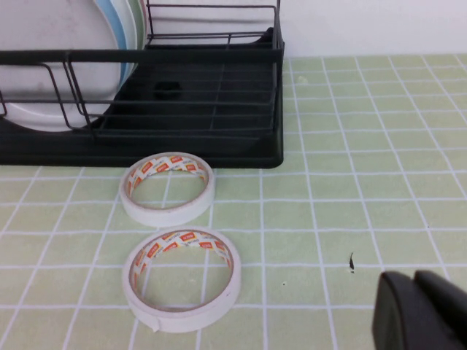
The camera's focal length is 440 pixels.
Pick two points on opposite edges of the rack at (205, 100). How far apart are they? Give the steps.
True size ≈ 24.2 cm
Edges: (51, 82), (281, 84)
Apparent size = √((281 − 51)² + (84 − 82)²) = 230 px
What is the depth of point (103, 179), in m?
0.47
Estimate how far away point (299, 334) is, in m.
0.33
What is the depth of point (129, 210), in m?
0.42
